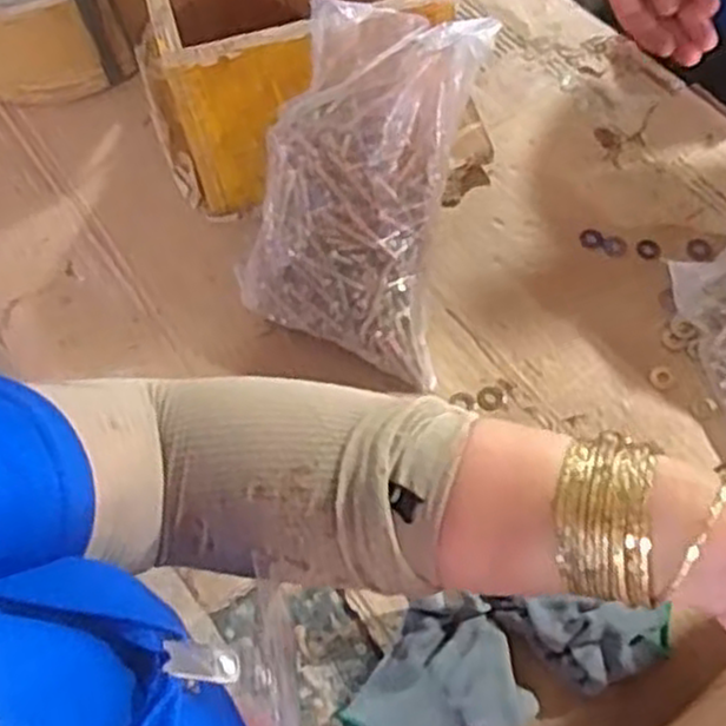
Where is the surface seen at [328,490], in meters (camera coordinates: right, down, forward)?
(-0.012, 0.046, 0.319)

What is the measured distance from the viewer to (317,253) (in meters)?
0.625

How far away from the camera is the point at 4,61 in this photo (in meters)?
0.773

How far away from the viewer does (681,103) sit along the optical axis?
0.783 meters

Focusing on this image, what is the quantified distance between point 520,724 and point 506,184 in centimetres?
42.1

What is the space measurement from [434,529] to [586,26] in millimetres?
686

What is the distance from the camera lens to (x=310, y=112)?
0.629m

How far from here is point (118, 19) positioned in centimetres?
76.7

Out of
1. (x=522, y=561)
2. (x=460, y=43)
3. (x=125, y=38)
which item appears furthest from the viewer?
(x=125, y=38)

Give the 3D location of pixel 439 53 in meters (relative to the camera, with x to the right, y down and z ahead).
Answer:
(0.054, -0.218, 0.605)

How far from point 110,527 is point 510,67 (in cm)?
62.9

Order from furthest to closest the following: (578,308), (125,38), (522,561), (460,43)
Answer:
1. (125,38)
2. (578,308)
3. (460,43)
4. (522,561)

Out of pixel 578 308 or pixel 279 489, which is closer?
pixel 279 489

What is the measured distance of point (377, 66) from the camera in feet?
1.995

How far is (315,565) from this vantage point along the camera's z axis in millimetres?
330

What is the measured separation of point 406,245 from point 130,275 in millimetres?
253

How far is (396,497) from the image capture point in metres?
0.315

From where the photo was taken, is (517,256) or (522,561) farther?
(517,256)

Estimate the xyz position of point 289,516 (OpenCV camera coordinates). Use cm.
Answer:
(-2.7, 5.5, 32.3)

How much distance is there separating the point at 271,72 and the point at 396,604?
374 mm

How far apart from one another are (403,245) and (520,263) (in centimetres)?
13.1

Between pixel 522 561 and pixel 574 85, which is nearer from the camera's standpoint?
pixel 522 561

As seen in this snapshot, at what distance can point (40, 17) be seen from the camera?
28.91 inches
